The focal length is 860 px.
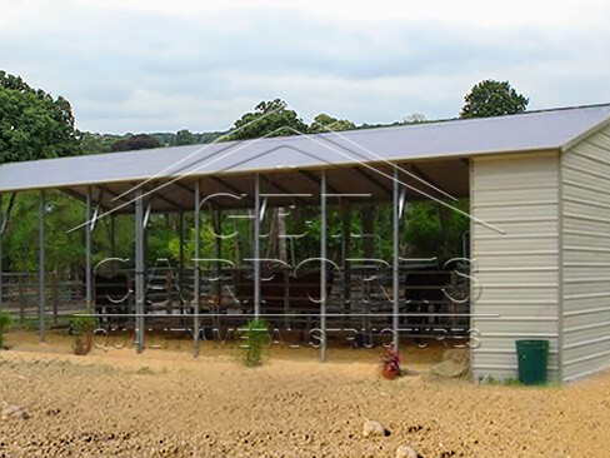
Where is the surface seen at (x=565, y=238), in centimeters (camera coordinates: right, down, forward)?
(279, 10, 929)

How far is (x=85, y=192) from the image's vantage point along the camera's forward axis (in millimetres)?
14736

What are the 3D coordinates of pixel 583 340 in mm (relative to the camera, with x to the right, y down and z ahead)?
(3103, 1249, 9684)

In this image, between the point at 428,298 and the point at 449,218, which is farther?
the point at 449,218

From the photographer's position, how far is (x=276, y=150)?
38.4ft

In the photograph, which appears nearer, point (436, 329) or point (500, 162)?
point (500, 162)

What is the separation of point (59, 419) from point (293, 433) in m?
2.18

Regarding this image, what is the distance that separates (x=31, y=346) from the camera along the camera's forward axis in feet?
43.5

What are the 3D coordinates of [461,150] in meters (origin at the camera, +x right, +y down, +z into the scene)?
(1.71, -0.85, 9.46)

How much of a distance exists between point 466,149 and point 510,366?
2.37 meters

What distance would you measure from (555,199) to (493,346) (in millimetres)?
1690

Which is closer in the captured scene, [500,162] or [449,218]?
[500,162]

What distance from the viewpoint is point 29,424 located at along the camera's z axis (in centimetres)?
728

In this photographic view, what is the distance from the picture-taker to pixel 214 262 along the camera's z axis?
1684 centimetres

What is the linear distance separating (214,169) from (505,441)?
6059 mm

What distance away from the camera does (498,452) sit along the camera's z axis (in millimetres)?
6225

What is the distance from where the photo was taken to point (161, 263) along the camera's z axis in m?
20.0

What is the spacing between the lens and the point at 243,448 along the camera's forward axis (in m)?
6.31

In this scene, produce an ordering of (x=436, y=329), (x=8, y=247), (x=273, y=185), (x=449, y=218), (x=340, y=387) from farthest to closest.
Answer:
(x=8, y=247), (x=449, y=218), (x=273, y=185), (x=436, y=329), (x=340, y=387)

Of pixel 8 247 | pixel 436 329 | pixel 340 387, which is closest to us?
pixel 340 387

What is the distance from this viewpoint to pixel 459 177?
12030 mm

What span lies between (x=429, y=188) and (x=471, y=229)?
3392mm

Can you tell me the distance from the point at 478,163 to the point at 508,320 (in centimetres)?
173
